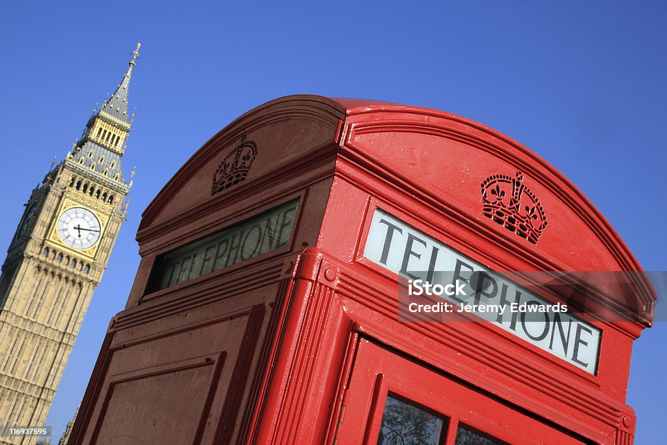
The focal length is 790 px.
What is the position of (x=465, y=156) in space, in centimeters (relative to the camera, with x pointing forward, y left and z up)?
(247, -42, 21)

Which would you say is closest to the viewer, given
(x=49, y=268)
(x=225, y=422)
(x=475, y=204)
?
(x=225, y=422)

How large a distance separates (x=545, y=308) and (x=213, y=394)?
1.06 metres

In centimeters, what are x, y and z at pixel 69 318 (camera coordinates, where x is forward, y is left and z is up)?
(4306, 1447, -528)

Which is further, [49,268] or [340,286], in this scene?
[49,268]

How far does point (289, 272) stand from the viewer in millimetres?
2064

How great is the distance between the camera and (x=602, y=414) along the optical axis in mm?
2490

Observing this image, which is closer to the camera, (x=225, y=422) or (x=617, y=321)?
(x=225, y=422)

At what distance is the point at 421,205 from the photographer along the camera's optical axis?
228cm

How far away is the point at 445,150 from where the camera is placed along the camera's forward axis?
2.43m

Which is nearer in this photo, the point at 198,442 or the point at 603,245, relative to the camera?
the point at 198,442

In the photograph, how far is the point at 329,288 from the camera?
6.72ft

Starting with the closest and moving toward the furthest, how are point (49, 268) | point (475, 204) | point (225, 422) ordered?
point (225, 422), point (475, 204), point (49, 268)

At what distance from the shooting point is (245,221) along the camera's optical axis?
2514 millimetres

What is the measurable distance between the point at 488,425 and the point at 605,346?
638mm

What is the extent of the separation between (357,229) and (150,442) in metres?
0.91

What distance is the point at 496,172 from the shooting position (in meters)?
2.52

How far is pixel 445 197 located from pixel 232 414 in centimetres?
87

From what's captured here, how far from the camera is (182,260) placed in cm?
285

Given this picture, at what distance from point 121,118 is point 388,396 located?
48.4 m

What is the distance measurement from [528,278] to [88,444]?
160 cm

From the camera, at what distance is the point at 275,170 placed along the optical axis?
2.43 metres

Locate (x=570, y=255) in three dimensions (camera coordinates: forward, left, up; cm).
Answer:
(262, -79, -11)
